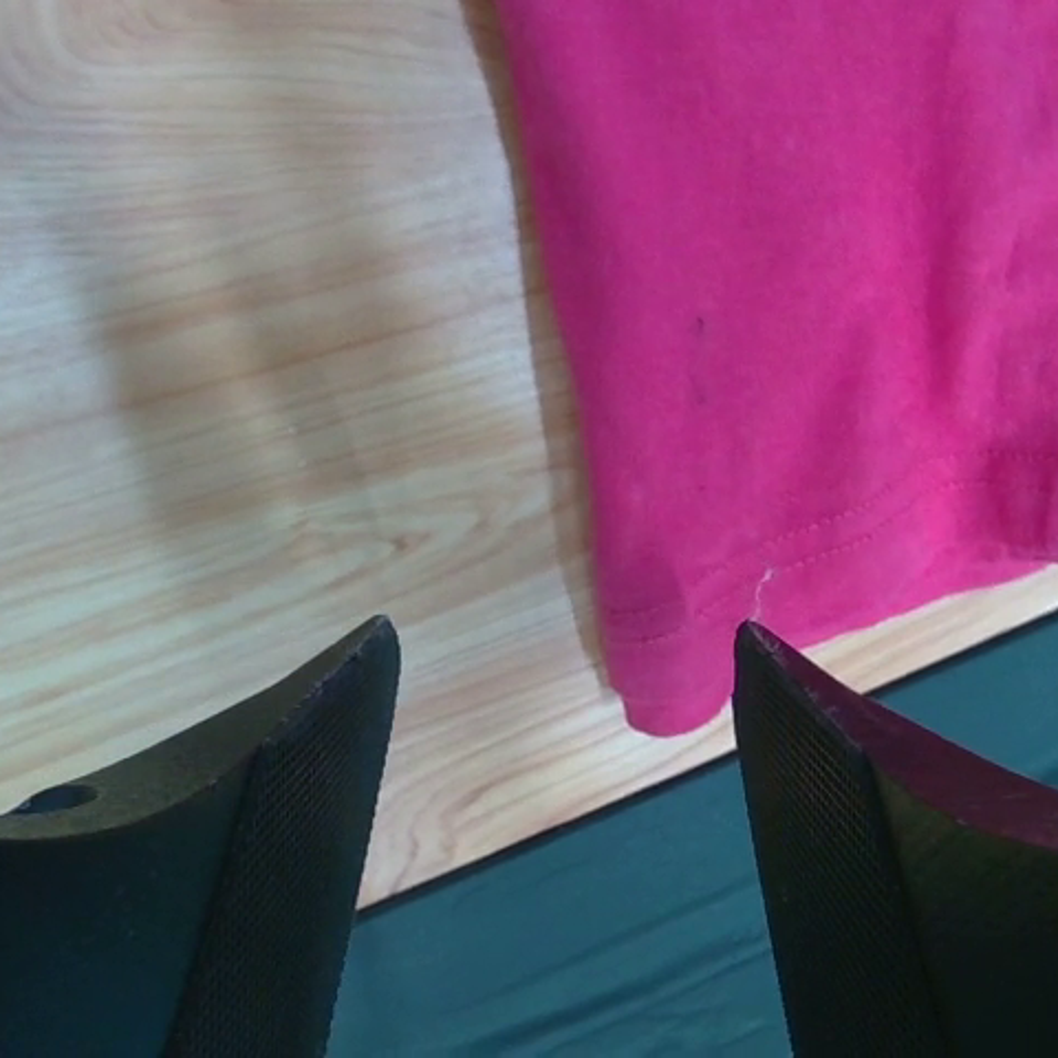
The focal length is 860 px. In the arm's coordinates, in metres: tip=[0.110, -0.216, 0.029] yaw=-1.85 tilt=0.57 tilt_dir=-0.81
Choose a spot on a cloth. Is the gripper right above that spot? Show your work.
Cloth: pixel (902, 270)
Spot straight below the gripper: (525, 597)
Error right in the picture ~ 0.072 m
Error up in the picture ~ 0.061 m
Picture right, in the arm's axes = (cos(yaw), sin(yaw)) = (cos(-1.85), sin(-1.85)) = (-0.276, -0.961)
Picture up, in the arm's axes = (-sin(yaw), cos(yaw)) = (0.961, -0.276)
Move = error right * picture right + error up * picture up = 0.072 * (-0.276, -0.961) + 0.061 * (0.961, -0.276) = (0.039, -0.086) m
Target = tip + move = (0.110, -0.216) + (0.039, -0.086) = (0.149, -0.302) m
Length of the move = sqrt(0.039**2 + (-0.086)**2) = 0.094 m
Lined up (within 0.02 m)? 0.094 >= 0.02, so no
